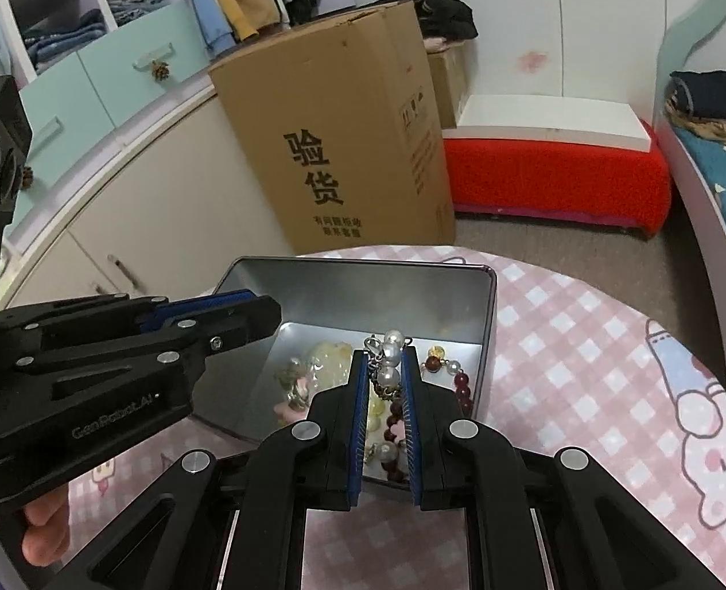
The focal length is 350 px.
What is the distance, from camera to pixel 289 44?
22.32 inches

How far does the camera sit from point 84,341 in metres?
0.117

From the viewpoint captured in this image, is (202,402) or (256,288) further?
(256,288)

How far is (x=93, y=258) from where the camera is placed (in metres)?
0.580

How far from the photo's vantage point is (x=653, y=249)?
0.941 metres

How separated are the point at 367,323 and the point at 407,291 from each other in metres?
0.047

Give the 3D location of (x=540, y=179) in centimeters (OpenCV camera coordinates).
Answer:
(56.0, -36.2, 97.8)

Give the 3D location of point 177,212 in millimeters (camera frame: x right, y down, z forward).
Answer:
(-450, -193, 759)

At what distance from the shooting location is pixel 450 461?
0.239 feet

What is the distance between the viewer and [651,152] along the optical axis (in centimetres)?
75.1

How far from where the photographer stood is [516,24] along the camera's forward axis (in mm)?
878

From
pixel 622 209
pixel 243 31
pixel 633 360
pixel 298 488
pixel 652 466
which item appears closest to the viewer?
pixel 298 488

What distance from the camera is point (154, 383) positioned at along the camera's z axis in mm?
81

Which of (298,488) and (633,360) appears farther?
(633,360)

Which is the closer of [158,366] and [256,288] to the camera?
[158,366]

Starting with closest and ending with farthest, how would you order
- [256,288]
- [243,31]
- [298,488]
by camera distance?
[298,488] → [256,288] → [243,31]

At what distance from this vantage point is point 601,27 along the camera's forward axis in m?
0.732

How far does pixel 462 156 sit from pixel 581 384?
101.5 centimetres

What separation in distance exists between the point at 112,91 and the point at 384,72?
64.7 cm

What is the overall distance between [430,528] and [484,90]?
1.403 metres

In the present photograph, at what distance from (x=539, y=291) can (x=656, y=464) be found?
0.423ft

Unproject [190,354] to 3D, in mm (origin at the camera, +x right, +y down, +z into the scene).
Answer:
(-56, 20, 105)

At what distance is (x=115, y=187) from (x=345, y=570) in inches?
30.77
